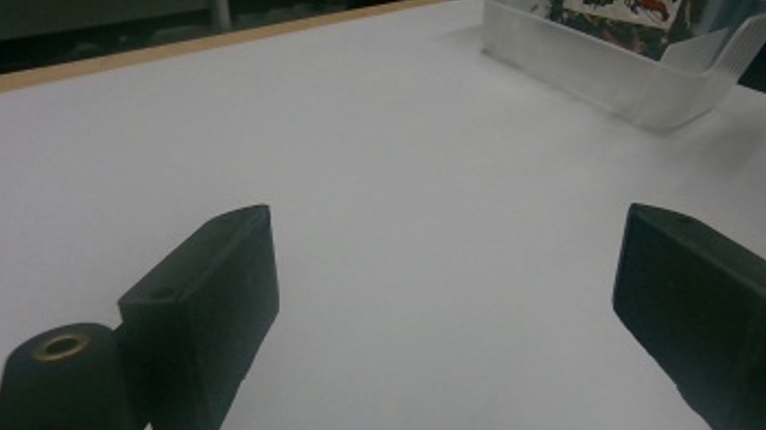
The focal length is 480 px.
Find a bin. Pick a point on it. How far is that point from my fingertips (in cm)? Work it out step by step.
Where the fingertips would meet: at (437, 226), depth ≈ 10.8 cm
Bin: at (631, 64), depth ≈ 37.7 cm
Forward = object depth - fingertip depth = 37.7 - 10.8 = 26.9 cm
Right of the fingertips ≈ 16.7 cm
Down from the fingertips ≈ -14.2 cm
Total distance = sqrt(forward^2 + right^2 + down^2) = sqrt(26.9^2 + 16.7^2 + (-14.2)^2) = 34.7 cm
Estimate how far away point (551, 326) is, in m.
0.224
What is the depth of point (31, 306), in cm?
19.5
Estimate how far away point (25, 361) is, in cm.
6.1
